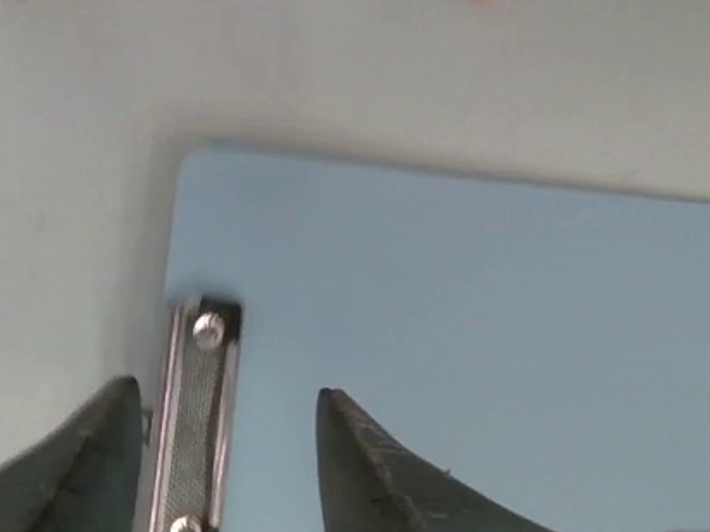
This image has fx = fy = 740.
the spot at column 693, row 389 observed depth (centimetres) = 30.5
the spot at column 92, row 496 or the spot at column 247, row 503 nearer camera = spot at column 92, row 496
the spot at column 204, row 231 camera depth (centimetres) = 30.0
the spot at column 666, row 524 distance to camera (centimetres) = 29.2
